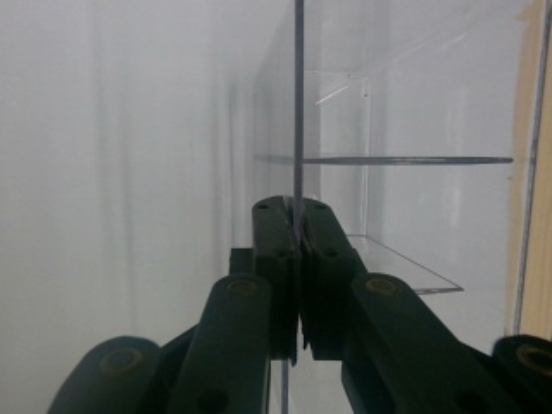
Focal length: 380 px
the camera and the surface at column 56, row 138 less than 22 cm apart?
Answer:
yes
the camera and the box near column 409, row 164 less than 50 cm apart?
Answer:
yes
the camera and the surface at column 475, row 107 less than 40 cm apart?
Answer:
yes
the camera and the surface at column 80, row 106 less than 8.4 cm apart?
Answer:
no
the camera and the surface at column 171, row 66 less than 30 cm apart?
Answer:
yes
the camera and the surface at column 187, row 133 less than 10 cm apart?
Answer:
no
